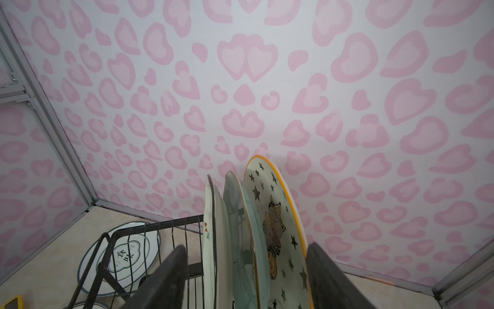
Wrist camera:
The distance separating the cream floral plate @ (x=265, y=183) from the fingertips is 6.7 inches.
